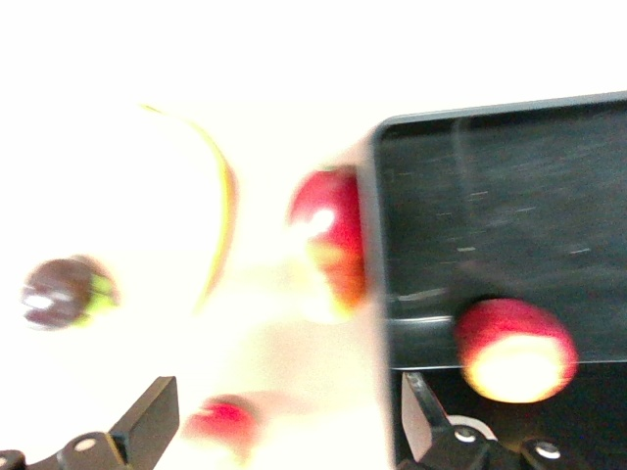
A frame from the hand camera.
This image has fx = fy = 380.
(1) Which way, rightward or leftward in the camera's view, must the apple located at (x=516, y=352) be slid to knock into the dark purple fruit located at (x=57, y=289)?
Solution: leftward
(2) A vertical line starts at the photo's centre and slides sideways. To reach a side edge without ever crossing the apple, which way should it slide, right or left?
Solution: left
